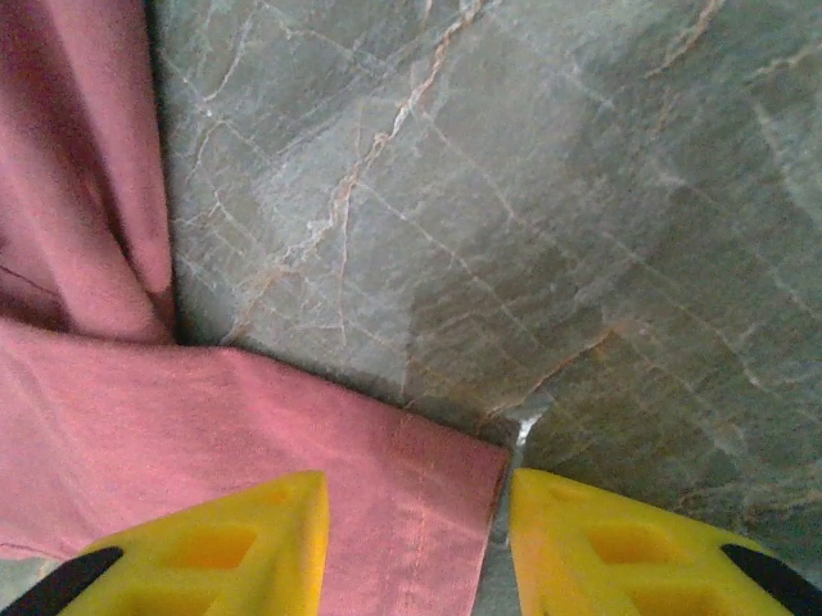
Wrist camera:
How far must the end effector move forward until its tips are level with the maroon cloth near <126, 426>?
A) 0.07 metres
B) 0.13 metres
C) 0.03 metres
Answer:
C)
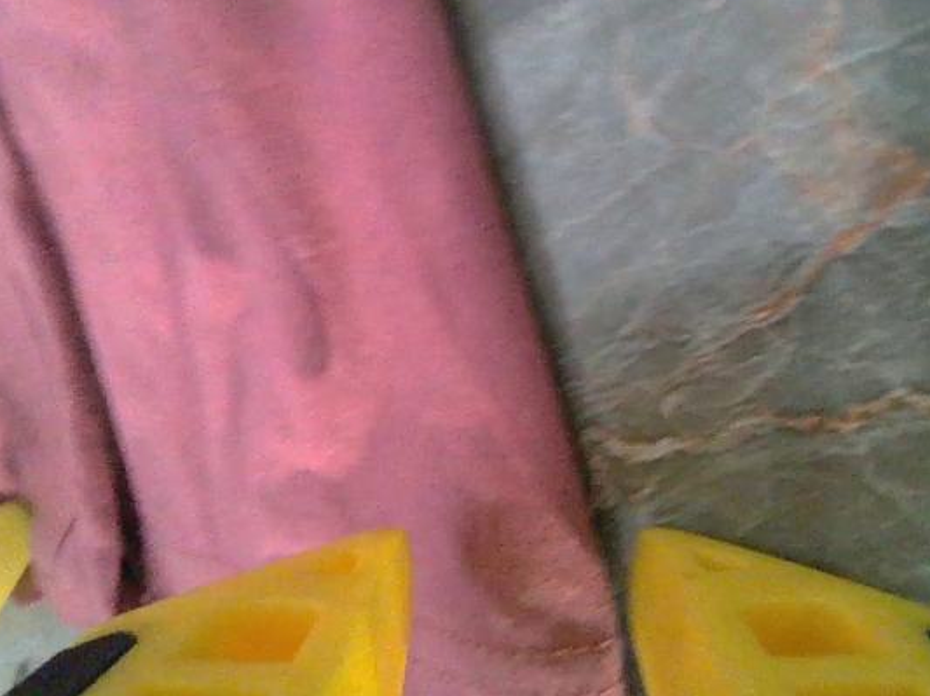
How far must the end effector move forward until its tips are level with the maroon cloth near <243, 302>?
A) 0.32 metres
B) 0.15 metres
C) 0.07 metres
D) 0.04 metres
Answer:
D)
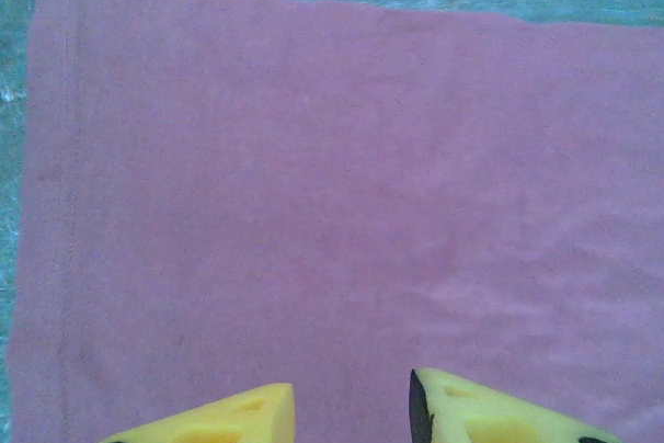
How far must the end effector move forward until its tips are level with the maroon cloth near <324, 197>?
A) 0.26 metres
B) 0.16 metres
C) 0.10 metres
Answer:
C)
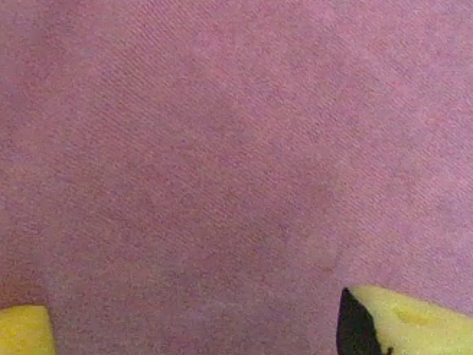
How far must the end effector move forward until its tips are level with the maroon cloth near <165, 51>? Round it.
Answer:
0.02 metres.
